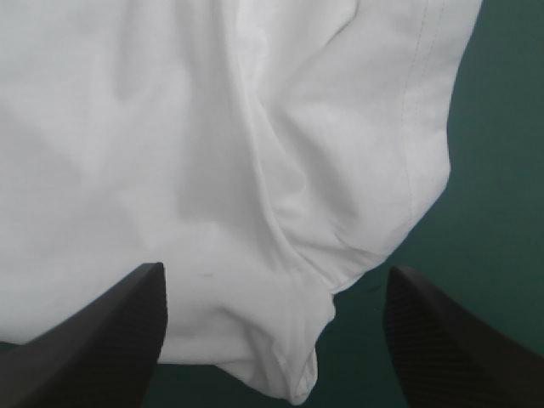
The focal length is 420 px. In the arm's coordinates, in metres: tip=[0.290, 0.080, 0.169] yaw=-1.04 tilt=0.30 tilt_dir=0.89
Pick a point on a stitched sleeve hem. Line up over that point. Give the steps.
Stitched sleeve hem: pixel (425, 171)
Going straight down, the gripper lands at: (291, 236)
Gap right in the image ≈ 0.062 m
Gap up in the image ≈ 0.033 m
Image right, in the arm's axes = (cos(yaw), sin(yaw)) = (cos(-1.04), sin(-1.04)) = (0.506, -0.862)
Image up, in the arm's axes = (-sin(yaw), cos(yaw)) = (0.862, 0.506)
Move = gap right × image right + gap up × image up = 0.062 × (0.506, -0.862) + 0.033 × (0.862, 0.506) = (0.060, -0.037) m
Goal = tip + move = (0.290, 0.080) + (0.060, -0.037) = (0.350, 0.043) m
Distance to move = √(0.060² + (-0.037)²) = 0.070 m
Lined up to begin with (within 0.02 m)? 0.070 ≥ 0.02, so no
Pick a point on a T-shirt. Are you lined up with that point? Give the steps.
T-shirt: pixel (170, 128)
Going straight down, the gripper lands at: (291, 236)
Gap right in the image ≈ -0.061 m
Gap up in the image ≈ 0.051 m
Image right, in the arm's axes = (cos(yaw), sin(yaw)) = (cos(-1.04), sin(-1.04)) = (0.506, -0.862)
Image up, in the arm's axes = (-sin(yaw), cos(yaw)) = (0.862, 0.506)
Move = gap right × image right + gap up × image up = -0.061 × (0.506, -0.862) + 0.051 × (0.862, 0.506) = (0.013, 0.078) m
Goal = tip + move = (0.290, 0.080) + (0.013, 0.078) = (0.303, 0.158) m
Distance to move = √(0.013² + 0.078²) = 0.079 m
Lined up (within 0.02 m)? 0.079 ≥ 0.02, so no
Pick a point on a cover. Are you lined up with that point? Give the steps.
Cover: pixel (187, 187)
Going straight down, the gripper lands at: (291, 236)
Gap right in the image ≈ -0.053 m
Gap up in the image ≈ 0.022 m
Image right, in the arm's axes = (cos(yaw), sin(yaw)) = (cos(-1.04), sin(-1.04)) = (0.506, -0.862)
Image up, in the arm's axes = (-sin(yaw), cos(yaw)) = (0.862, 0.506)
Move = gap right × image right + gap up × image up = -0.053 × (0.506, -0.862) + 0.022 × (0.862, 0.506) = (-0.008, 0.057) m
Goal = tip + move = (0.290, 0.080) + (-0.008, 0.057) = (0.282, 0.137) m
Distance to move = √((-0.008)² + 0.057²) = 0.058 m
Lined up (within 0.02 m)? 0.058 ≥ 0.02, so no
